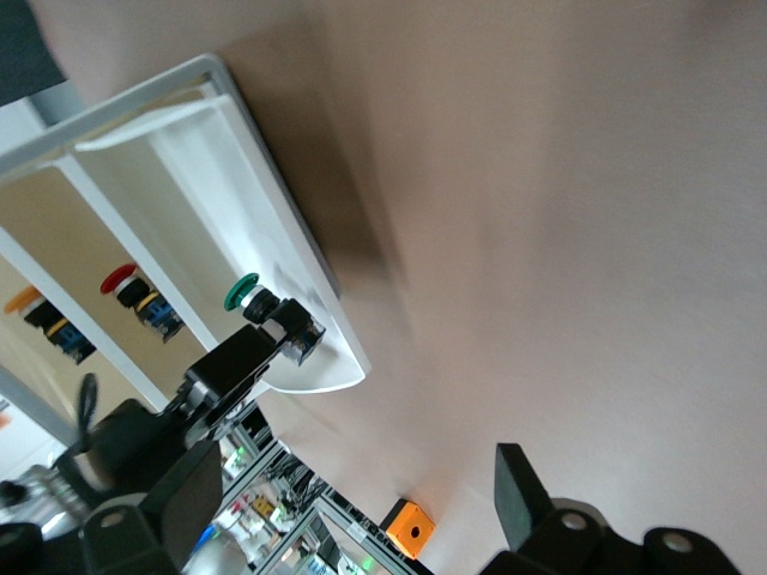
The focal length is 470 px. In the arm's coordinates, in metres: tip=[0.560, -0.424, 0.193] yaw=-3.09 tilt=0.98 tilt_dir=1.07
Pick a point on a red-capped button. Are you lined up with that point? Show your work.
Red-capped button: pixel (121, 283)
Spot straight below the gripper: (580, 190)
Gap right in the picture ≈ -0.325 m
Gap up in the picture ≈ -0.153 m
Picture right, in the arm's axes = (cos(yaw), sin(yaw)) = (cos(-3.09), sin(-3.09)) = (-0.999, -0.052)
Picture up, in the arm's axes = (-sin(yaw), cos(yaw)) = (0.052, -0.999)
Move = gap right × picture right + gap up × picture up = -0.325 × (-0.999, -0.052) + (-0.153) × (0.052, -0.999) = (0.317, 0.170) m
Goal = tip + move = (0.560, -0.424) + (0.317, 0.170) = (0.877, -0.254) m
Distance to move = √(0.317² + 0.170²) = 0.360 m
Lined up (within 0.02 m)? 0.360 ≥ 0.02, so no
